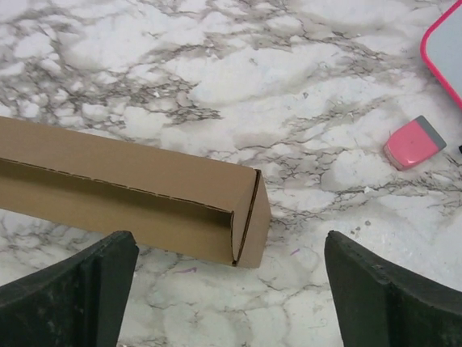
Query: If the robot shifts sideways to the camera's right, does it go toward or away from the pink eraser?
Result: toward
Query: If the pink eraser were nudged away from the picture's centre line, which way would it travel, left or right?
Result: right
